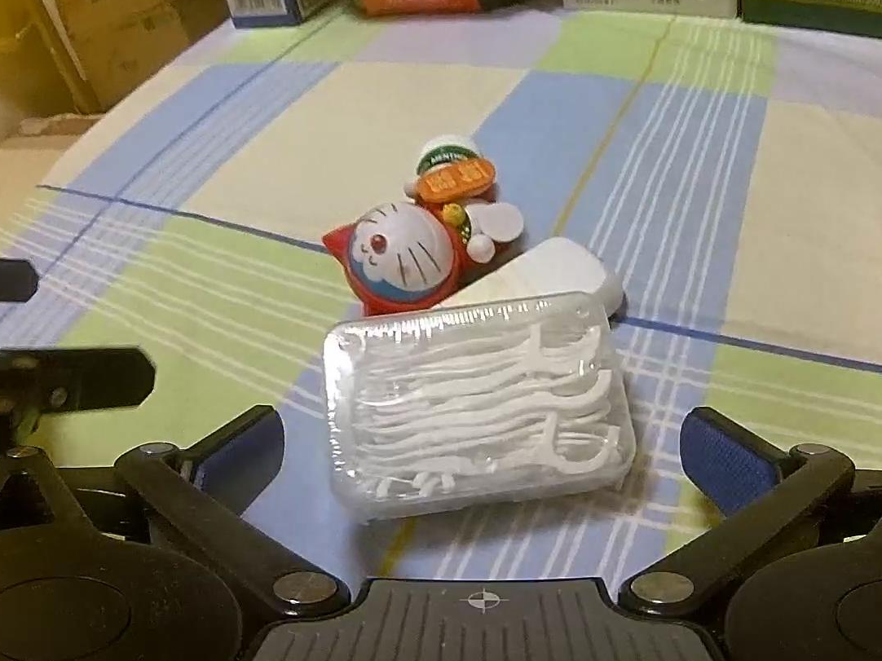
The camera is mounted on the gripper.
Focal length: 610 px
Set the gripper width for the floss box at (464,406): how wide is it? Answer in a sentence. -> That'd be about 2.2 inches.
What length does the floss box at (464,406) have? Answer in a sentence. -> I'd guess 3.2 inches.
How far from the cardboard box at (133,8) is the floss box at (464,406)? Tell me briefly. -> Close to 45.3 inches.
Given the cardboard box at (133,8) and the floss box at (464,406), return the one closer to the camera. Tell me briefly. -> Should be the floss box.
